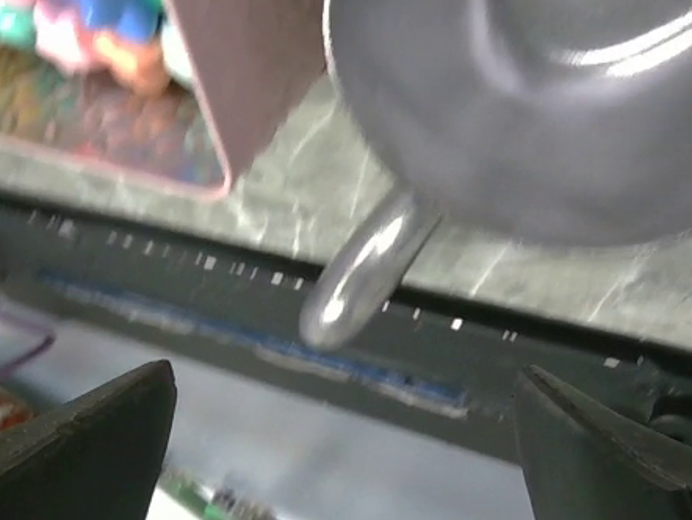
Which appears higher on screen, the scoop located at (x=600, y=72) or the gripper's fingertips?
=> the scoop located at (x=600, y=72)
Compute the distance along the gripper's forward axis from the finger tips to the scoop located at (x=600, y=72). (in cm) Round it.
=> 5
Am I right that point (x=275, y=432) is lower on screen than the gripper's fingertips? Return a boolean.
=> true
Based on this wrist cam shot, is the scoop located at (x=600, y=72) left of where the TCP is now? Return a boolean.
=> false
